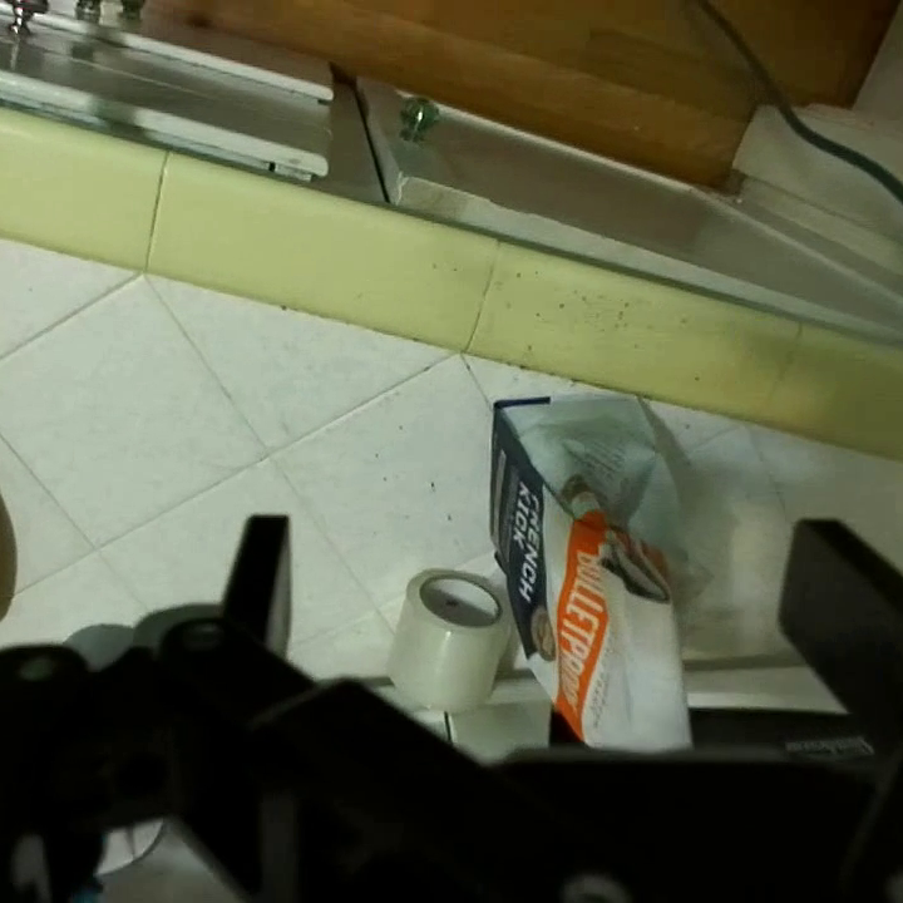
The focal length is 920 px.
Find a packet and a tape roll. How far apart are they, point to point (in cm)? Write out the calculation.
Packet: pixel (592, 591), depth ≈ 36.9 cm
Tape roll: pixel (447, 641), depth ≈ 47.3 cm
Difference across the image ≈ 6.4 cm
Depth difference = 47.3 - 36.9 = 10.4 cm
Distance = sqrt(difference across the image^2 + depth difference^2) = sqrt(6.4^2 + 10.4^2) = 12.2 cm
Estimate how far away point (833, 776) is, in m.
0.10
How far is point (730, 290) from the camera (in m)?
0.46
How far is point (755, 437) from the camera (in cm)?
47.1
